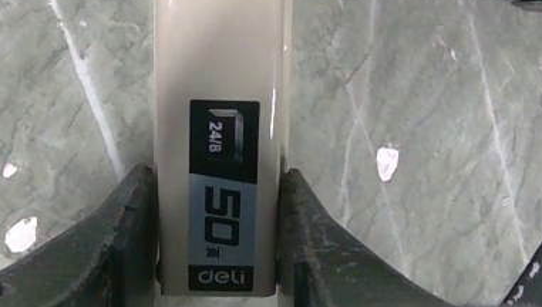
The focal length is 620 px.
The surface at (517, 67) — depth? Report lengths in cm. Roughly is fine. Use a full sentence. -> The photo places the surface at (517, 67) at a depth of 22 cm.
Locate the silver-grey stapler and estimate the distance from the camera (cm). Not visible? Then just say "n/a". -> (224, 20), 11 cm
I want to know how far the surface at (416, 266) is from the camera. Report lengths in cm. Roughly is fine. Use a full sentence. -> In this image, the depth of the surface at (416, 266) is roughly 20 cm.
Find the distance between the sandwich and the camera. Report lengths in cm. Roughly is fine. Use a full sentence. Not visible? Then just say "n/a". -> n/a
